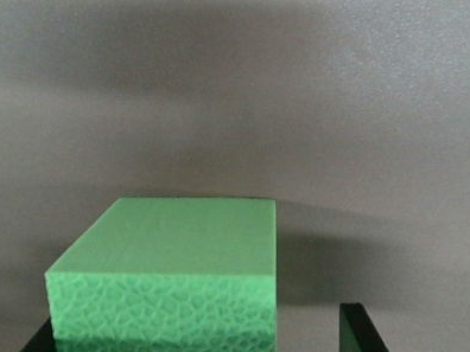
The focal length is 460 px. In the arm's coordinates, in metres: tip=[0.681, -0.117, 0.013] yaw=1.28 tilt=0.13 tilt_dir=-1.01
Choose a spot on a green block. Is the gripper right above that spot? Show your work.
Green block: at (170, 334)
Going straight down, the gripper lands at: (212, 312)
Offset right in the picture ~ -0.005 m
Offset up in the picture ~ 0.019 m, ignoring height (the point only appears below the landing spot because of the viewpoint)
Picture right, in the arm's axes = (cos(yaw), sin(yaw)) = (cos(1.28), sin(1.28)) = (0.287, 0.958)
Picture up, in the arm's axes = (-sin(yaw), cos(yaw)) = (-0.958, 0.287)
Move = offset right * picture right + offset up * picture up = -0.005 * (0.287, 0.958) + 0.019 * (-0.958, 0.287) = (-0.020, 0.001) m
Target = tip + move = (0.681, -0.117) + (-0.020, 0.001) = (0.661, -0.116) m
Distance to move = sqrt((-0.020)**2 + 0.001**2) = 0.02002 m
Lined up (within 0.02 m)? 0.02002 >= 0.02, so no
